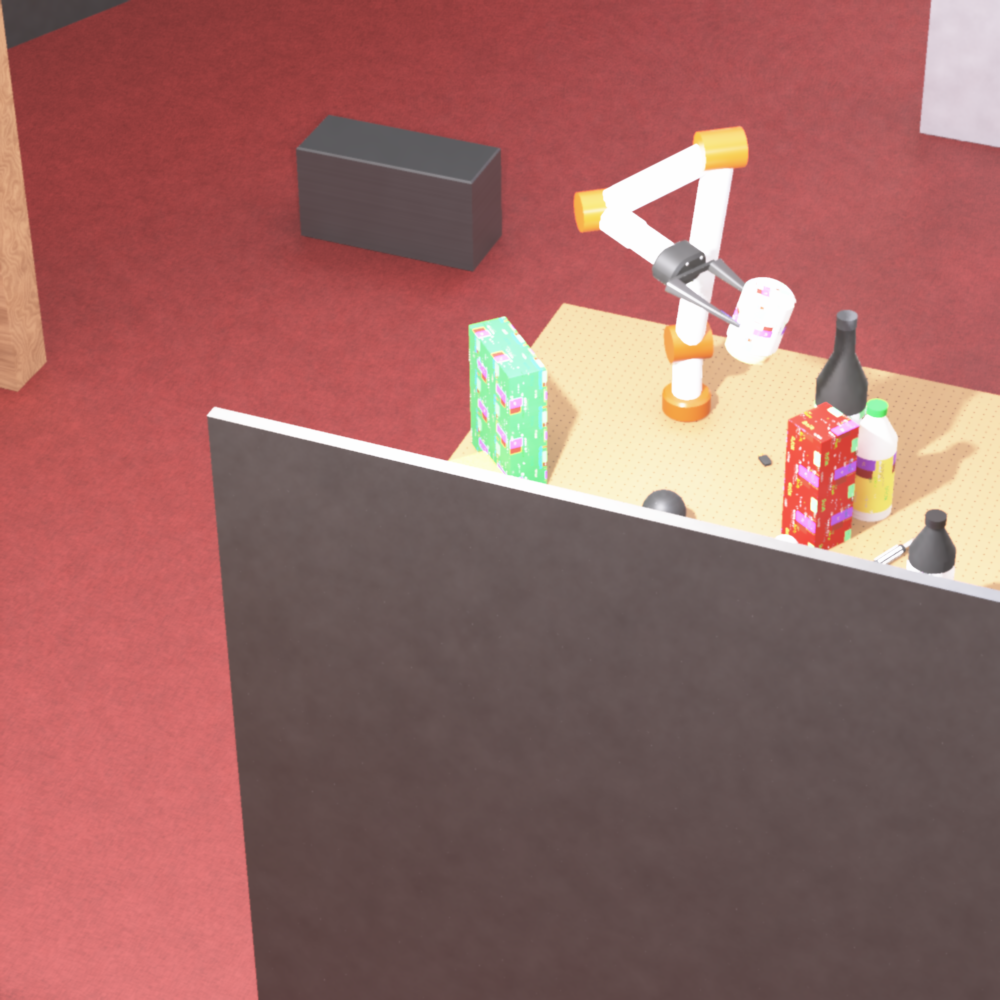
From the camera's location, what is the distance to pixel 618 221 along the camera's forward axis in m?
4.024

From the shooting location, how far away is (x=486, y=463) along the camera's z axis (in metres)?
4.220

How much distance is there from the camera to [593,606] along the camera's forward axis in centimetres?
339.6

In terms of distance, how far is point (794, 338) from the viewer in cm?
601.9

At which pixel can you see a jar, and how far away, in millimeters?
(760, 320), 3896 millimeters

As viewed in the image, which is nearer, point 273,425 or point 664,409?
point 273,425

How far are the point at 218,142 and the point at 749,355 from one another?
3046 millimetres

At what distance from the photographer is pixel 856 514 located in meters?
4.159

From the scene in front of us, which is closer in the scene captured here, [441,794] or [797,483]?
[441,794]

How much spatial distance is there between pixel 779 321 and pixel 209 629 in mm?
1704

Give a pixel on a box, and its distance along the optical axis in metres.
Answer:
[507,400], 4.117 metres

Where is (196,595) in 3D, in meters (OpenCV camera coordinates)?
(-0.573, 0.180, 5.327)

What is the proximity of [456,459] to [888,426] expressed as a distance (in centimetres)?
64.6

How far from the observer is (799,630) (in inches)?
129.61

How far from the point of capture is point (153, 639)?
205.61 inches

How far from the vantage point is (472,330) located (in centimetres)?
418.9

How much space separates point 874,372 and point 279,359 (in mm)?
1840

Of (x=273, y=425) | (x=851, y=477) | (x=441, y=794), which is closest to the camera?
(x=273, y=425)

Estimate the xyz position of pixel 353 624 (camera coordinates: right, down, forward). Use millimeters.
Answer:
(-186, 158, 3572)
